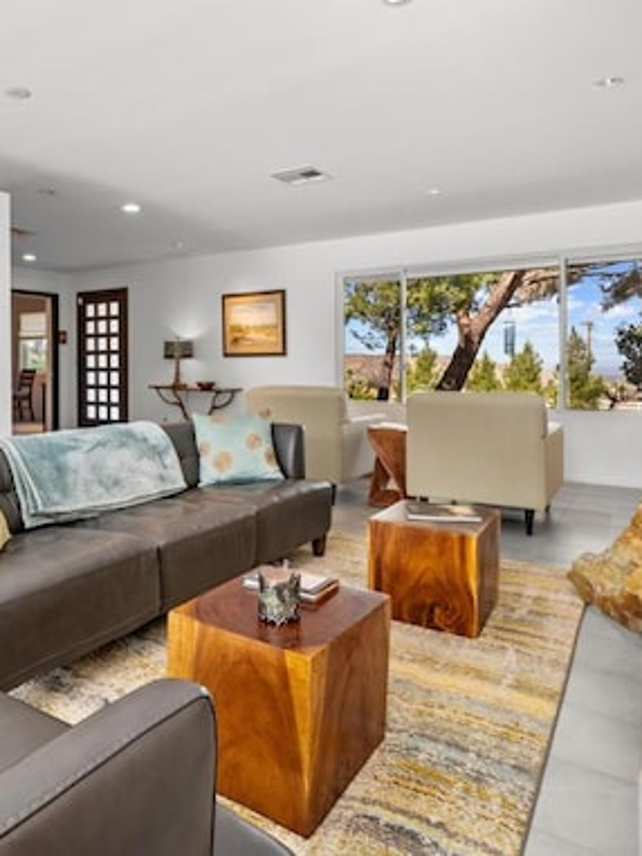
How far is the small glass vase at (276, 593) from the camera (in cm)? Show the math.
Edge pixels: (279, 567), (279, 626)
Real size ≈ 16.3 cm
Size in the image = 626 - 567 = 59 px
Focal length ≈ 640 px
Depth = focal length * real size / size in the image = 640 * 16.3 / 59 = 176.8 cm
